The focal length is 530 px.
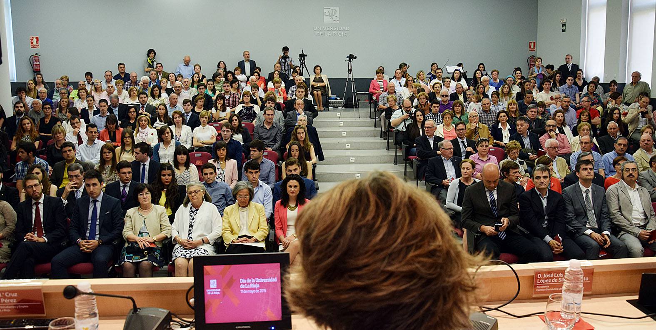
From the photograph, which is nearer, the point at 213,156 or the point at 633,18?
the point at 213,156

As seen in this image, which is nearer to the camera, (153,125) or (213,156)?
(213,156)

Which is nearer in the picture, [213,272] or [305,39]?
[213,272]

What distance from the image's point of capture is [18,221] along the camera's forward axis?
4.62 meters

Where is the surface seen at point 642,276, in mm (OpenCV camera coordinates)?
(1291, 458, 2188)

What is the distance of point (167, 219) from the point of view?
4703 mm

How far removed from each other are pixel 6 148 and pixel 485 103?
701 centimetres

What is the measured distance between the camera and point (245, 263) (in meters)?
1.95

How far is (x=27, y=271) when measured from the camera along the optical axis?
14.3 feet

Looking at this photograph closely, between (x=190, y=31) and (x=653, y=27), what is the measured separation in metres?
10.1

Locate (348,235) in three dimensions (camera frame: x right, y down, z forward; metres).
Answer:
(0.03, 0.10, 0.78)

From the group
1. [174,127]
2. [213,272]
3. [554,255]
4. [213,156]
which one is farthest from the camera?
[174,127]

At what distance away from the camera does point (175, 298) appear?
213 cm

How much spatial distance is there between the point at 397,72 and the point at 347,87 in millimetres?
2063

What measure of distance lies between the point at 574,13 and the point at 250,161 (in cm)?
1019

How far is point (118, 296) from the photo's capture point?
1.80 metres

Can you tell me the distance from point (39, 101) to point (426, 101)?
635cm

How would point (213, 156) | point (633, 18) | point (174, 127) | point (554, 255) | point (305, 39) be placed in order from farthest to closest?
point (305, 39) > point (633, 18) > point (174, 127) > point (213, 156) > point (554, 255)

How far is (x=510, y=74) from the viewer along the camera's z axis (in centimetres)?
1387

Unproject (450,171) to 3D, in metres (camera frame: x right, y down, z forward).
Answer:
(1.48, 0.08, 6.40)

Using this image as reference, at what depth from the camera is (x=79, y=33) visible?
42.0 ft

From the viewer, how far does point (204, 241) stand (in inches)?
181

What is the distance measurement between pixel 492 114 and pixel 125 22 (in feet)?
29.9
